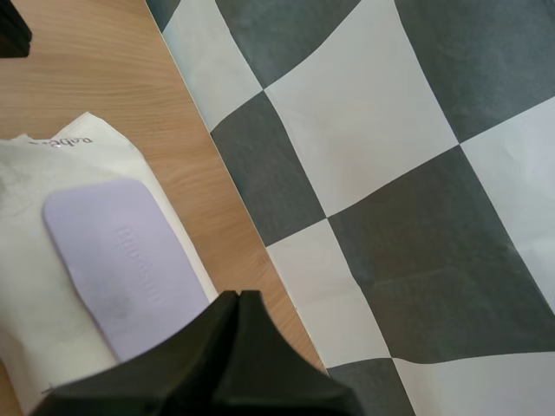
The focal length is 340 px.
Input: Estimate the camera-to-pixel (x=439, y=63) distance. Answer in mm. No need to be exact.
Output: 236 mm
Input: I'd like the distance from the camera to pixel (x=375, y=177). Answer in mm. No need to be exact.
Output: 296 mm
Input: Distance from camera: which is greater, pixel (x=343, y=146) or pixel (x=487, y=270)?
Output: Pixel (x=343, y=146)
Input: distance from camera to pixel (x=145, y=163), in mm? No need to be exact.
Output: 239 mm
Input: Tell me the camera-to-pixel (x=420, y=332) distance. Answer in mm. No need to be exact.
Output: 296 mm
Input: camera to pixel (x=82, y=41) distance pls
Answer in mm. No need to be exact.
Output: 323 mm
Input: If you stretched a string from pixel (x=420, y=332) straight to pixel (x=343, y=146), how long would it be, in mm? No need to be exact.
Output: 181 mm
